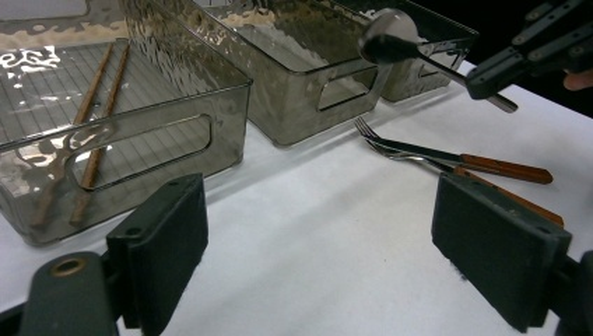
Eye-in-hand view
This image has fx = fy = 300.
Q1. Measure the metal spoon seen at column 390, row 38 to pixel column 486, row 311, straight line. Give it in inches.
A1. About 8.3 inches.

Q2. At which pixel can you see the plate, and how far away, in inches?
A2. Not found.

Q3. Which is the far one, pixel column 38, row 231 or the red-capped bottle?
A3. Not in frame.

Q4. What distance is pixel column 93, row 217 from the camera at (inches)?
A4. About 7.3 inches.

